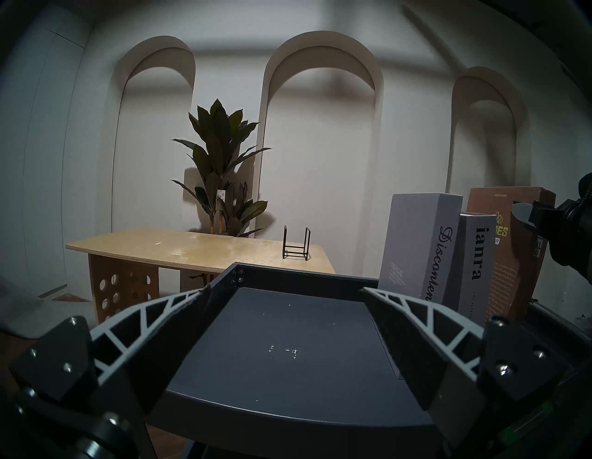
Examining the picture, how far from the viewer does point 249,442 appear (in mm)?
153

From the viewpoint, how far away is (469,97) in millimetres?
1487

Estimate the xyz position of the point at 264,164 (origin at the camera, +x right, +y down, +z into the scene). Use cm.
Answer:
(-20.4, -47.8, 166.1)

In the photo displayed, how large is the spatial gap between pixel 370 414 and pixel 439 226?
217mm

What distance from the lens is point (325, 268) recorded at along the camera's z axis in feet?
3.111

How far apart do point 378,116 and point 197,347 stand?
1652 mm

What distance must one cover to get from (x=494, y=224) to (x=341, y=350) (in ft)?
0.897

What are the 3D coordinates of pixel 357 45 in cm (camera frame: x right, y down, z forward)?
(45.3, -125.8, 137.3)

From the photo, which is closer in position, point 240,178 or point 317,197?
point 240,178

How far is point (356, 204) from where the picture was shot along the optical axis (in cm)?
163.5

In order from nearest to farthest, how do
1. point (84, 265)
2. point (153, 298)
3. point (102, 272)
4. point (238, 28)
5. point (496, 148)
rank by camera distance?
point (102, 272) → point (153, 298) → point (238, 28) → point (496, 148) → point (84, 265)

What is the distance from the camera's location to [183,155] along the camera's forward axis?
1661 millimetres

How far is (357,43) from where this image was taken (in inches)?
53.61

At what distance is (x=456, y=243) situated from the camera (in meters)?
0.267

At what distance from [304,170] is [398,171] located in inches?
25.18

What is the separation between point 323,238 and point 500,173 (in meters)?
1.538

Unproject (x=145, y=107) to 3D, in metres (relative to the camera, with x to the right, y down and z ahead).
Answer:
(-1.188, -0.983, 1.640)

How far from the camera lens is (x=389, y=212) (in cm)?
145.9

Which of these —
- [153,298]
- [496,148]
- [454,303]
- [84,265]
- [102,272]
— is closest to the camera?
[454,303]

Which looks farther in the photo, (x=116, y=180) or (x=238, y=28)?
(x=116, y=180)

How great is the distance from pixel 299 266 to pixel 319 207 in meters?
0.810

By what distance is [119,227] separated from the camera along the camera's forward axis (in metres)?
1.791

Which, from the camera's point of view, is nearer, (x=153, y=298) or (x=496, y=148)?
(x=153, y=298)
